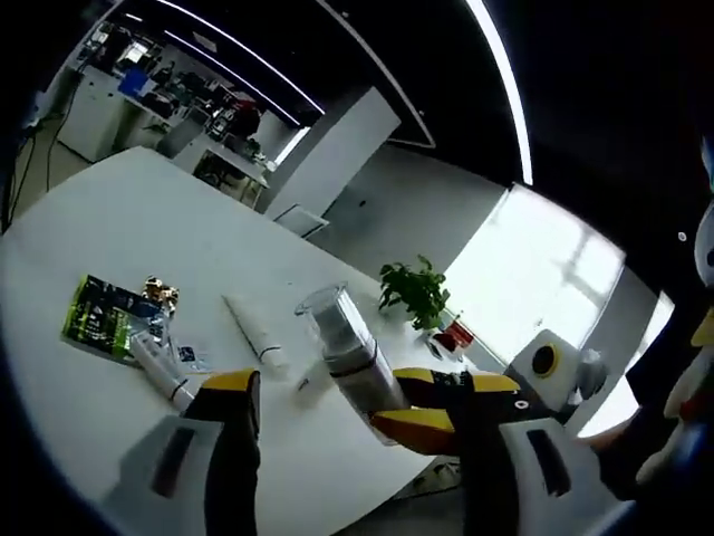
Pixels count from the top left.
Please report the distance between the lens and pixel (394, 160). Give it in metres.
roughly 3.703 metres
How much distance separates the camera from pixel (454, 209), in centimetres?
roughly 281.4 centimetres
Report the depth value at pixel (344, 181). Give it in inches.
roughly 122.0 inches
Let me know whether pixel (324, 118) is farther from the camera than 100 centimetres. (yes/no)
yes
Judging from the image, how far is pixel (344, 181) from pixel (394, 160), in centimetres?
roughly 118.6 centimetres
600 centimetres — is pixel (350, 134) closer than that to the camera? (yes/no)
yes
